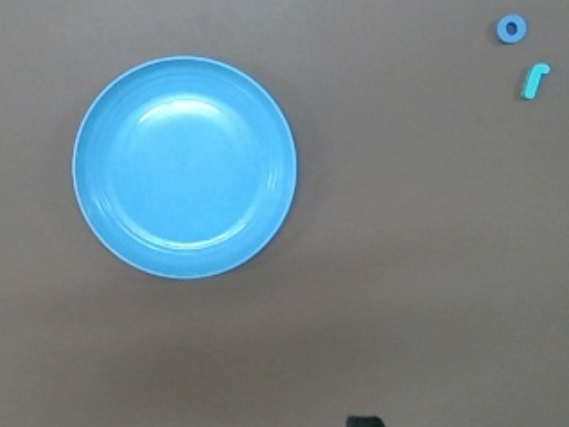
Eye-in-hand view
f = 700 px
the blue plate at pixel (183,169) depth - 24.5 inches
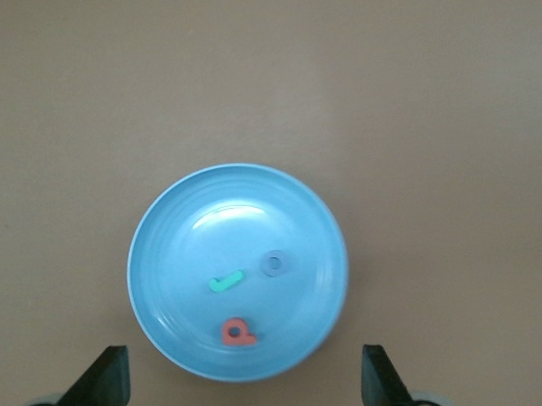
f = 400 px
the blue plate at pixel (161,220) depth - 14.3 inches
